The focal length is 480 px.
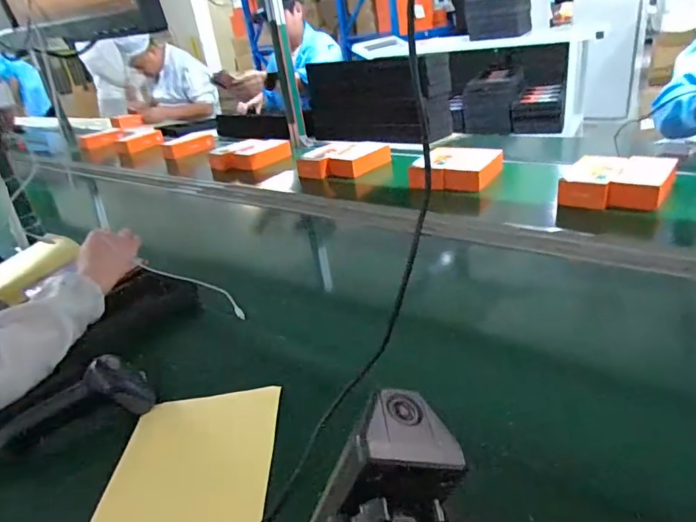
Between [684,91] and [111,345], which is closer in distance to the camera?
[111,345]

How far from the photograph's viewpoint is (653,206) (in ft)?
3.019

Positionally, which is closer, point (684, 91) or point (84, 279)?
point (84, 279)

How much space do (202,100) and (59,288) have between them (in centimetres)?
220.4

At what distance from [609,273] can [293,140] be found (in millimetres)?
1237

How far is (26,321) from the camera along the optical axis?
0.667 meters

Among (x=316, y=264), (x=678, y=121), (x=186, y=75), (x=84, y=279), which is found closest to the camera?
(x=84, y=279)

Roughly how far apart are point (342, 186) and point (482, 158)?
406 millimetres

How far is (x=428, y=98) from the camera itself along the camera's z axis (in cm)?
158.5

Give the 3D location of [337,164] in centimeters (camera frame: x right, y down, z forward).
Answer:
(-2.7, -28.0, 138.5)

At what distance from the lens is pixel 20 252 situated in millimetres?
1134

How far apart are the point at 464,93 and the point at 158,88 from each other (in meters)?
1.632

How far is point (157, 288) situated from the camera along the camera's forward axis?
0.865 meters

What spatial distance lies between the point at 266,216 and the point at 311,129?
15.82 inches

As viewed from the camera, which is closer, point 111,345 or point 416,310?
point 111,345

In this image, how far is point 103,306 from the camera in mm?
776

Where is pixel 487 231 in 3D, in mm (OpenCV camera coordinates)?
(286, -61, 958)

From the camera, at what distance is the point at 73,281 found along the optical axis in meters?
0.758

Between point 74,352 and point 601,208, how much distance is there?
3.300 feet

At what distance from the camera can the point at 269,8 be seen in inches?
60.72

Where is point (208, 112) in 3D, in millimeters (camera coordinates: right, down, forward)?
(-777, -836, 2732)

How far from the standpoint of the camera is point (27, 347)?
66.4 cm

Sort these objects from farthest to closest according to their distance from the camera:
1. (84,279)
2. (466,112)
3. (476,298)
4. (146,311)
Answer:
1. (466,112)
2. (476,298)
3. (146,311)
4. (84,279)
